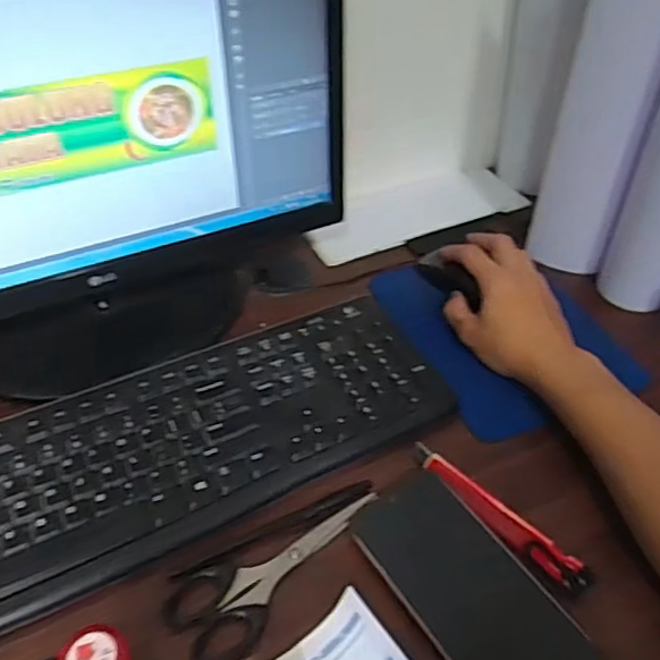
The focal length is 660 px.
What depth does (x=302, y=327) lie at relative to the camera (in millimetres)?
588

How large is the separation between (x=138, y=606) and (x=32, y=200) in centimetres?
29.6

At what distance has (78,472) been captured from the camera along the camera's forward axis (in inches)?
18.76

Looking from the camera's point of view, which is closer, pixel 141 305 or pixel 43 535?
pixel 43 535

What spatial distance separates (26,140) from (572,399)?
0.427 metres

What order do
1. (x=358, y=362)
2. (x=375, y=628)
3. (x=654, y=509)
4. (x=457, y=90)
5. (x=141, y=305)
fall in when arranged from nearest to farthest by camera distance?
(x=375, y=628)
(x=654, y=509)
(x=358, y=362)
(x=141, y=305)
(x=457, y=90)

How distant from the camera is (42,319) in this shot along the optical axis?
0.604 meters

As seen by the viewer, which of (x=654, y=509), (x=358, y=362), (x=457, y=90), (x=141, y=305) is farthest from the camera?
(x=457, y=90)

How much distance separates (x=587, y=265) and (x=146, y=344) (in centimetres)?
43.3

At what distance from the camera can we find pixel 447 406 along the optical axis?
0.535 meters

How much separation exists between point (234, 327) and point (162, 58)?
0.807 ft

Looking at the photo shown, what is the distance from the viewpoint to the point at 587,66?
534 mm

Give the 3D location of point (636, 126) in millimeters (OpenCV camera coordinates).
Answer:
(262, -174, 548)

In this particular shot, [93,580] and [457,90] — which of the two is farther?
[457,90]

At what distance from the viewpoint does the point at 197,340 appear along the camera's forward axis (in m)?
0.588

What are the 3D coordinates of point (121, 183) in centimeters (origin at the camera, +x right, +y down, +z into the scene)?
(-16.4, -11.6, 51.5)

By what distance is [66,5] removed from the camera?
40.0cm

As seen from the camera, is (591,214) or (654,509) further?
(591,214)

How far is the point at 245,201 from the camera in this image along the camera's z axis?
0.547 meters

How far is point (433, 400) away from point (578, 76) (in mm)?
303

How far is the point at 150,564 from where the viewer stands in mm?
444

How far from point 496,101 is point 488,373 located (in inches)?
14.36

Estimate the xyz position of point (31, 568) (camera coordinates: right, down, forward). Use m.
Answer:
(-0.187, 0.148, 0.432)
